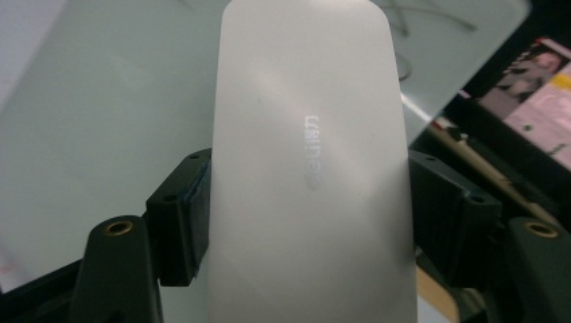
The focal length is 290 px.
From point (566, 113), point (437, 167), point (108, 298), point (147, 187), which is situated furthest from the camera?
point (566, 113)

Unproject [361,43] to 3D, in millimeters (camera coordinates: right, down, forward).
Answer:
(25, -38, 93)

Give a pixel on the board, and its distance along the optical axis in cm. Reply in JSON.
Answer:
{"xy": [115, 121], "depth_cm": 18.2}

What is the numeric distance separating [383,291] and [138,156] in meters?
0.157

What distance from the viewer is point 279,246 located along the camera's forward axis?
8.3 centimetres

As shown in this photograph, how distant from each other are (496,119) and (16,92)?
5.243 ft

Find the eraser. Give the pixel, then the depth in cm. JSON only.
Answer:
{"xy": [306, 167], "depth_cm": 8.6}

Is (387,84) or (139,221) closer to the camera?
(139,221)

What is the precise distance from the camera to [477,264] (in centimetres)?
7.1

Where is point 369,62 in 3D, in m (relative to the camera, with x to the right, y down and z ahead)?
(0.027, -0.031, 0.092)

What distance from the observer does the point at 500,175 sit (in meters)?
1.108

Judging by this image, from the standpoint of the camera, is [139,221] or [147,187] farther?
[147,187]

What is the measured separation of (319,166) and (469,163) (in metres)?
1.139

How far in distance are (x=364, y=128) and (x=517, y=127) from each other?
1594 mm

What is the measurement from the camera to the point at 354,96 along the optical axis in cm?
9.0

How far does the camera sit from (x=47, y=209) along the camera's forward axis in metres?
0.191

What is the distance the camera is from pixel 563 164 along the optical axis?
4.109ft

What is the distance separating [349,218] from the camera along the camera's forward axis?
0.277ft

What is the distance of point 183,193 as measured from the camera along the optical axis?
71mm
